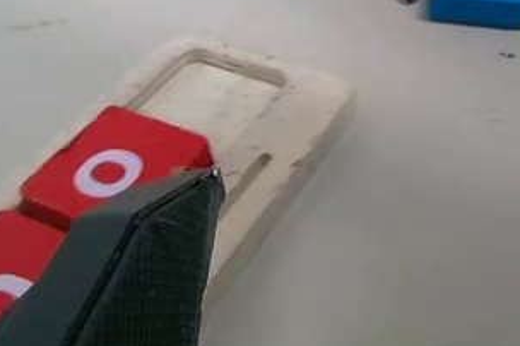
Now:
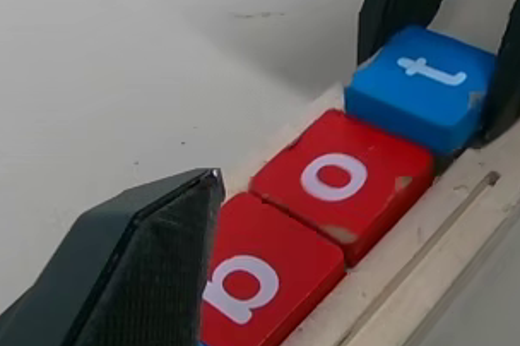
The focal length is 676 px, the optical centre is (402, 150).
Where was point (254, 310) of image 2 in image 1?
hidden
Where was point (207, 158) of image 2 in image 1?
out of view
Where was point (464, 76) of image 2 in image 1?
moved
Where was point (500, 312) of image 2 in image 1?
[272, 287]
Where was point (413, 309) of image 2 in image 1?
hidden
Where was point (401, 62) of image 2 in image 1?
moved
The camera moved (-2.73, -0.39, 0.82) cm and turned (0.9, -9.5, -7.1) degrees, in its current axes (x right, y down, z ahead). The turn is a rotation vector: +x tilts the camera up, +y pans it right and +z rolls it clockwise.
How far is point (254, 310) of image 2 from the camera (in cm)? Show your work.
In image 1: hidden, so can't triangulate
Estimated depth ≈ 12.8 cm
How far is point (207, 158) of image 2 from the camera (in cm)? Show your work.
In image 1: out of view, so can't triangulate
Estimated depth ≈ 17.4 cm
